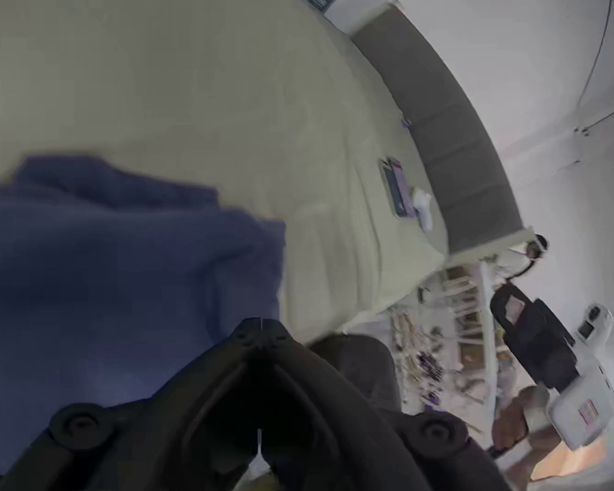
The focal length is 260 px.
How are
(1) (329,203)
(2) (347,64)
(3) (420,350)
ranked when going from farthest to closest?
(3) (420,350)
(2) (347,64)
(1) (329,203)

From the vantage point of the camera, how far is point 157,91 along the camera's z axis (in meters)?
0.179

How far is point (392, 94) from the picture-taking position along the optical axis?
888 millimetres

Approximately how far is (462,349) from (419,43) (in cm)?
253.9

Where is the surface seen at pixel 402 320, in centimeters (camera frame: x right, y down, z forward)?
(63.3, 49.5, 161.6)

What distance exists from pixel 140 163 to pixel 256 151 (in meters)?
0.132

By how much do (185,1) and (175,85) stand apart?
20.9 cm

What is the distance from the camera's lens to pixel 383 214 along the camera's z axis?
50.3cm

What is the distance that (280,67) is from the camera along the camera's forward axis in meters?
0.360

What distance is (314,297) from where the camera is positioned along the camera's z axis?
29.1 cm

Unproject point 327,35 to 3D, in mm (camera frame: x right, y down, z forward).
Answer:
(101, -694, 680)

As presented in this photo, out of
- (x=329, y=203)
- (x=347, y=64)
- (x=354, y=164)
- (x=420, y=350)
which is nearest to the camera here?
(x=329, y=203)

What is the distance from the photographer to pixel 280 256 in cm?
24.8

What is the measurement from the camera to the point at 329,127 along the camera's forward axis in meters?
0.420

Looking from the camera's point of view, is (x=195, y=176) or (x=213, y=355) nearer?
(x=213, y=355)

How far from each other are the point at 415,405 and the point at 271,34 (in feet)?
7.248

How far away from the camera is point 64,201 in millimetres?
110

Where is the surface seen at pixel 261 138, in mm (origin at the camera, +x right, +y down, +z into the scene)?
(-50, -121, 273)

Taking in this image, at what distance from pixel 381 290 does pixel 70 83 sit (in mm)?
480

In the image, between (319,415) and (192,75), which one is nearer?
(319,415)

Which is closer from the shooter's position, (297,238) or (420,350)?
(297,238)

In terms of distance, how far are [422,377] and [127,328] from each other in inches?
81.54

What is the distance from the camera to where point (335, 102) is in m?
0.480
